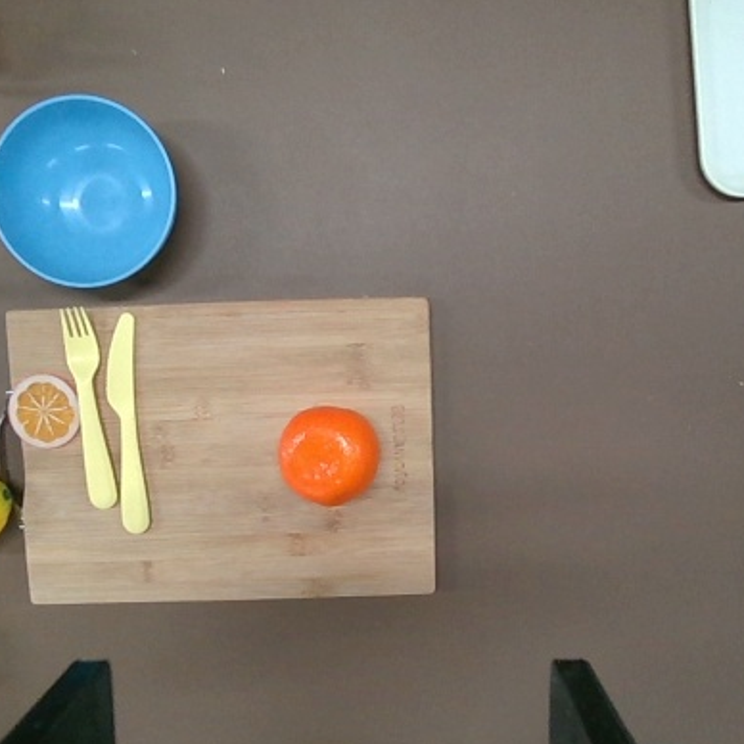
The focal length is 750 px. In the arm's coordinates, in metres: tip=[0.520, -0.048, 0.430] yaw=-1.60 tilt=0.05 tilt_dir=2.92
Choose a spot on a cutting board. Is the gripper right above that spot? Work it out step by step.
Cutting board: at (227, 372)
Spot straight below the gripper: (372, 401)
Error right in the picture ≈ -0.113 m
Error up in the picture ≈ 0.025 m
Picture right, in the arm's axes = (cos(yaw), sin(yaw)) = (cos(-1.60), sin(-1.60)) = (-0.029, -1.000)
Picture up, in the arm's axes = (-sin(yaw), cos(yaw)) = (1.000, -0.029)
Move = error right * picture right + error up * picture up = -0.113 * (-0.029, -1.000) + 0.025 * (1.000, -0.029) = (0.028, 0.112) m
Target = tip + move = (0.520, -0.048) + (0.028, 0.112) = (0.548, 0.064) m
Length of the move = sqrt(0.028^2 + 0.112^2) = 0.115 m
Lined up (within 0.02 m)? 0.115 >= 0.02, so no
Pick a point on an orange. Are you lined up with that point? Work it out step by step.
Orange: at (328, 443)
Spot straight below the gripper: (372, 401)
Error right in the picture ≈ -0.030 m
Error up in the picture ≈ -0.020 m
Picture right, in the arm's axes = (cos(yaw), sin(yaw)) = (cos(-1.60), sin(-1.60)) = (-0.029, -1.000)
Picture up, in the arm's axes = (-sin(yaw), cos(yaw)) = (1.000, -0.029)
Move = error right * picture right + error up * picture up = -0.030 * (-0.029, -1.000) + (-0.020) * (1.000, -0.029) = (-0.019, 0.031) m
Target = tip + move = (0.520, -0.048) + (-0.019, 0.031) = (0.501, -0.017) m
Length of the move = sqrt((-0.019)^2 + 0.031^2) = 0.036 m
Lined up (within 0.02 m)? 0.036 >= 0.02, so no
